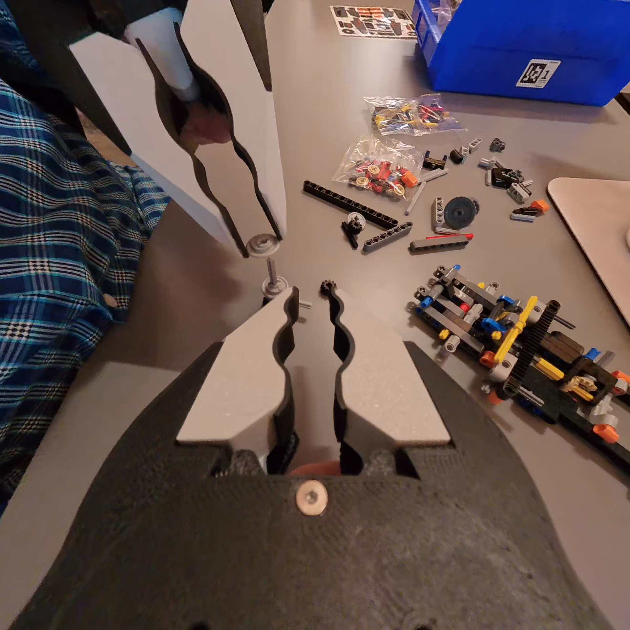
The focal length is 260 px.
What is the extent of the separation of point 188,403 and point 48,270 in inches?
4.80

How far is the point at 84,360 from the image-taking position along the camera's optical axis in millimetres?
174

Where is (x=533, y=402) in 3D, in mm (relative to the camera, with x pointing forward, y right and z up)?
(160, 132, -53)

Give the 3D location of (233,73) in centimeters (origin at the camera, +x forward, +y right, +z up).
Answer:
(11.5, -3.5, 10.4)

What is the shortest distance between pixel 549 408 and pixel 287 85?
47.5cm

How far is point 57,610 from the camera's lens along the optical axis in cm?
4.0

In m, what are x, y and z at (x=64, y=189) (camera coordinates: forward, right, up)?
(0.170, -0.162, 0.081)

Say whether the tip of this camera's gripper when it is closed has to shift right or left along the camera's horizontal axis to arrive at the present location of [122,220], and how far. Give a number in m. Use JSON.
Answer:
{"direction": "left", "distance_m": 0.152}

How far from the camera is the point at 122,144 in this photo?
4.54 inches

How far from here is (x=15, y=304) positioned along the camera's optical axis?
118 millimetres

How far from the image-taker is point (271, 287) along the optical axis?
0.181m

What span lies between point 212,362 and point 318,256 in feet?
0.549

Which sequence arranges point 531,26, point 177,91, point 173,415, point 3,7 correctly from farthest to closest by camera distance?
point 531,26
point 3,7
point 177,91
point 173,415

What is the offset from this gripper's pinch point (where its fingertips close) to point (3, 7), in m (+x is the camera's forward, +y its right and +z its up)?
(0.029, -0.215, 0.197)

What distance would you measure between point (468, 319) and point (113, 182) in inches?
12.96

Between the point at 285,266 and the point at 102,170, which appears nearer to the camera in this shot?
the point at 285,266

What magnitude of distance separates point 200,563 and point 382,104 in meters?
0.452

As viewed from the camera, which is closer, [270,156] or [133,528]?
[133,528]

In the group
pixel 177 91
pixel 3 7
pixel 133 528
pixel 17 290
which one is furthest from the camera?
pixel 3 7

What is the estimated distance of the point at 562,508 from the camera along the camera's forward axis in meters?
0.154

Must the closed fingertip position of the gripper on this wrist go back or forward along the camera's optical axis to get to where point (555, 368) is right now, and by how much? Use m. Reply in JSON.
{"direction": "forward", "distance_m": 0.032}

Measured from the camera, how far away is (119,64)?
108 mm

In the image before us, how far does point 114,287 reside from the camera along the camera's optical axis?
18.3cm

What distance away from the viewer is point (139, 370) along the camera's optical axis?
17.7cm

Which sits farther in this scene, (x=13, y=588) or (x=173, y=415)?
(x=13, y=588)

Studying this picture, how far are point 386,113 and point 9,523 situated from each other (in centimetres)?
48.1

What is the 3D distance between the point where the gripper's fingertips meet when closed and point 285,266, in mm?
81
